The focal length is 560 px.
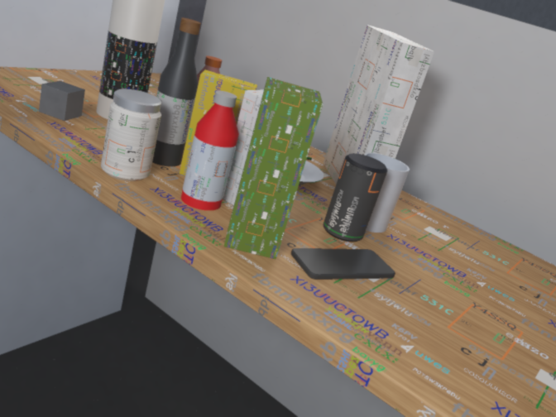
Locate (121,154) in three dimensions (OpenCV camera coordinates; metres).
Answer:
(-0.224, -0.078, 0.812)

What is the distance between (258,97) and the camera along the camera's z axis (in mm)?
795

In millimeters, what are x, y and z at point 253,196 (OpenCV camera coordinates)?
(-30, -15, 702)

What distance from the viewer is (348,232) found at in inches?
32.96

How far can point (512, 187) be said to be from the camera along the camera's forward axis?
1.143m

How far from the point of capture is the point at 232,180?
85.0 cm

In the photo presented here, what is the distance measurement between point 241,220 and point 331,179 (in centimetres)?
41.3

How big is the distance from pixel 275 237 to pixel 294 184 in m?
0.077

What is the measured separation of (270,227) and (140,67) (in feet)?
1.598

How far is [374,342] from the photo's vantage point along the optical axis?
0.620m

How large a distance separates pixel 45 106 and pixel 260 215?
51.1 centimetres

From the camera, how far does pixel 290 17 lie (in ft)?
4.599

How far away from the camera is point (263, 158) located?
682 millimetres

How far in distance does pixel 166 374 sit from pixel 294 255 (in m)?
1.023

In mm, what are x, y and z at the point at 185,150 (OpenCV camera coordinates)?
(-146, -93, 898)

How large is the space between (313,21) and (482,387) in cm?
101.3

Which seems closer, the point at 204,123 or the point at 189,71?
the point at 204,123

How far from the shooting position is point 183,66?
0.873m

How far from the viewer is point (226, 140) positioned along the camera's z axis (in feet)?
2.546
